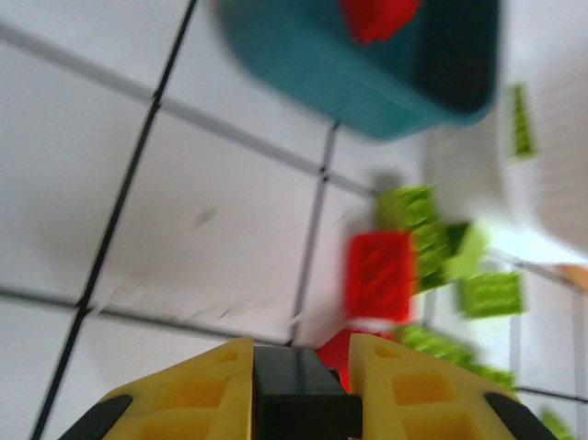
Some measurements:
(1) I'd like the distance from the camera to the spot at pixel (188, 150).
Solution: 7.1 inches.
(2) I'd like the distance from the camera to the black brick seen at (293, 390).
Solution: 2.5 inches.
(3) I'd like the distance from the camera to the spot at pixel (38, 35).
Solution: 6.1 inches.
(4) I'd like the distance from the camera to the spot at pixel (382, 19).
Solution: 8.9 inches.
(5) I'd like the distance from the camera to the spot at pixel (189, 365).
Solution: 2.9 inches.
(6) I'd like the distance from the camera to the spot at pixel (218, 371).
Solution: 2.8 inches.
